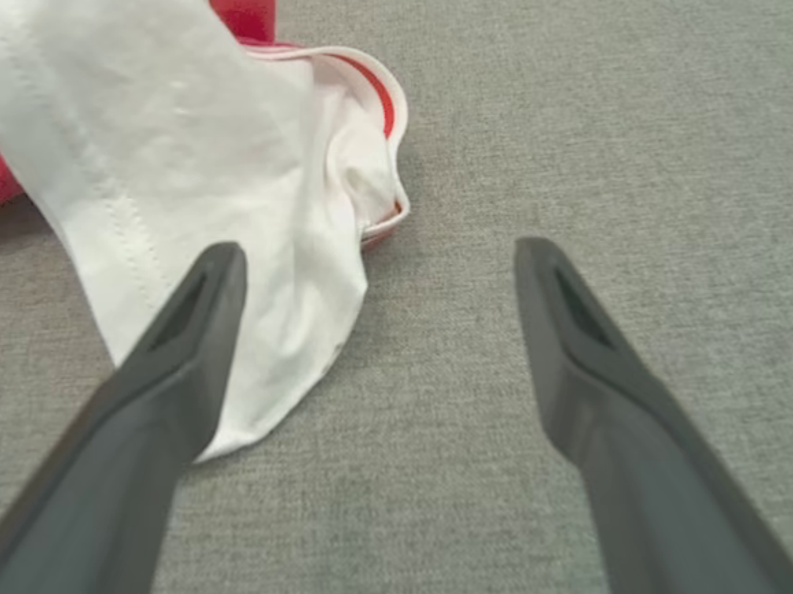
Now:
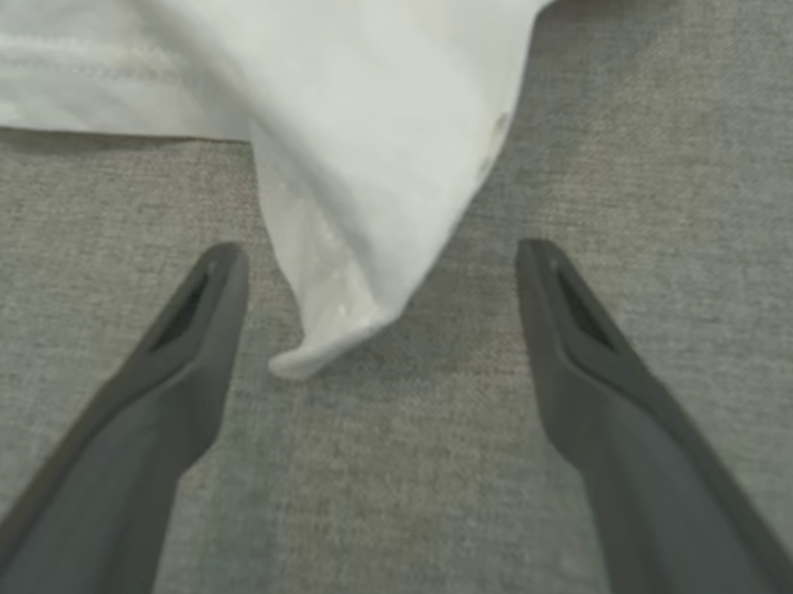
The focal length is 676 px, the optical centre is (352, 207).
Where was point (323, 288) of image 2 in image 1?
hidden
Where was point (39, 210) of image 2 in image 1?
out of view
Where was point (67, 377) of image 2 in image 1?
out of view
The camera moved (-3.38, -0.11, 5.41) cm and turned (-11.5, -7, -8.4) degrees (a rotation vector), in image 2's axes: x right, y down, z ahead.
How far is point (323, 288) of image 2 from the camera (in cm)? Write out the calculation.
Match in image 1: hidden, so can't triangulate
Estimated depth ≈ 11.0 cm
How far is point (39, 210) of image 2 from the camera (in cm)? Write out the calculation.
Match in image 1: out of view, so can't triangulate
Estimated depth ≈ 13.4 cm
